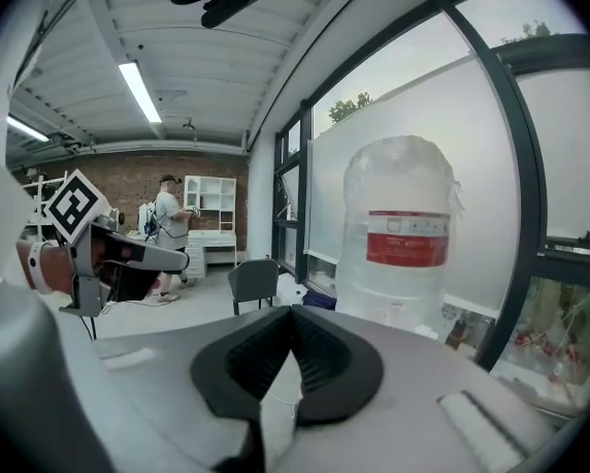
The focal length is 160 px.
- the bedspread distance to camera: bedspread not found
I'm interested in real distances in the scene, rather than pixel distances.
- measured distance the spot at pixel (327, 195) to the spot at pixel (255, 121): 2.00 m
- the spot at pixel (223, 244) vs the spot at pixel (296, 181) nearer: the spot at pixel (296, 181)
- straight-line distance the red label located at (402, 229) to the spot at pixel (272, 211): 2.40 m
